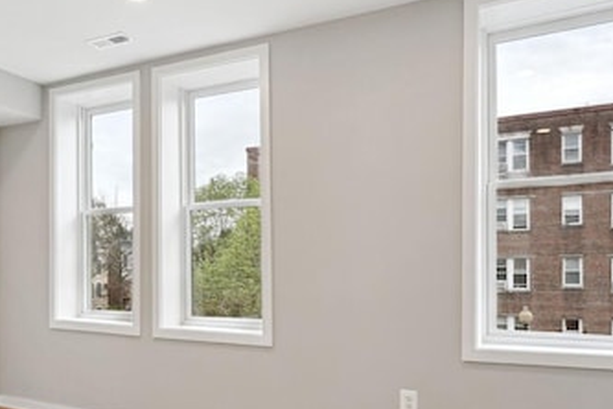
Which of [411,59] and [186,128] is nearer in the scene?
[411,59]

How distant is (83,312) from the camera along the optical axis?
13.9 feet

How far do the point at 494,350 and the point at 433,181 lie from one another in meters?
0.91

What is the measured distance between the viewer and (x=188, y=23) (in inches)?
133

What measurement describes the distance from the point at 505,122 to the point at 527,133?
122 mm

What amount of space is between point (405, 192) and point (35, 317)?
2959 mm

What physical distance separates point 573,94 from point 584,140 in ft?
0.79

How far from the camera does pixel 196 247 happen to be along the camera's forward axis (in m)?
3.93

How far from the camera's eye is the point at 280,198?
3431 millimetres

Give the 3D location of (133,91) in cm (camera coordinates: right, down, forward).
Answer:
(-123, -79, 394)

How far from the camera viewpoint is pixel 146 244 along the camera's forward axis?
149 inches

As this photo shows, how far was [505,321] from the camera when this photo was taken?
122 inches

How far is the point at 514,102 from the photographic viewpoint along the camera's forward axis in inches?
128

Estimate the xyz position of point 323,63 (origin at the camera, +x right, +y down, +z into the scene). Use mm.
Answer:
(69, -792, 3438)

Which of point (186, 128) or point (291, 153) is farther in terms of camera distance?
point (186, 128)

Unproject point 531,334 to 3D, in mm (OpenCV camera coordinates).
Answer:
(1121, 678, 3031)

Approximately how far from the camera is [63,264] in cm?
416

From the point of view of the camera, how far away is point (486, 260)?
10.2ft

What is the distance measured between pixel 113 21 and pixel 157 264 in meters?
1.54

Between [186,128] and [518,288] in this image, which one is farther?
[186,128]

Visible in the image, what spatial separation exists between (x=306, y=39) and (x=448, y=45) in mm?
798
